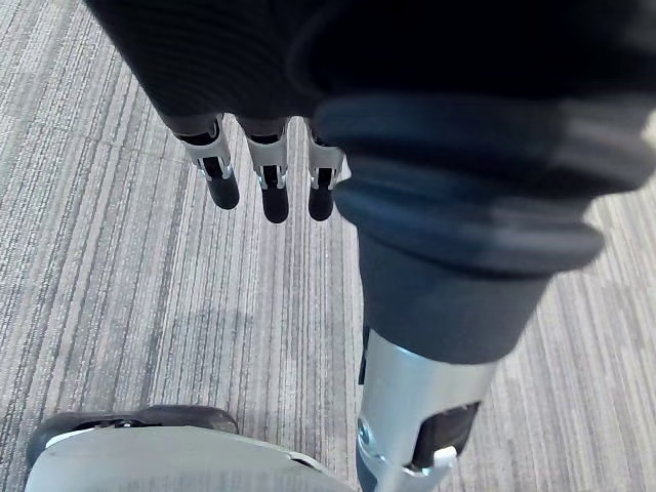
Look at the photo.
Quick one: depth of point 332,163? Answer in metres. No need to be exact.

Close to 0.14 metres.

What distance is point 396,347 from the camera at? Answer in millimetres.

The camera is 67 millimetres from point 396,347.

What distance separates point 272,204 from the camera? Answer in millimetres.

It's 188 millimetres away.

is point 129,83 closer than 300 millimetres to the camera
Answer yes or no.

no

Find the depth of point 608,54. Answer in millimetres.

The depth is 41 millimetres.

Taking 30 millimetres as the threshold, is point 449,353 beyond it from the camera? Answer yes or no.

yes

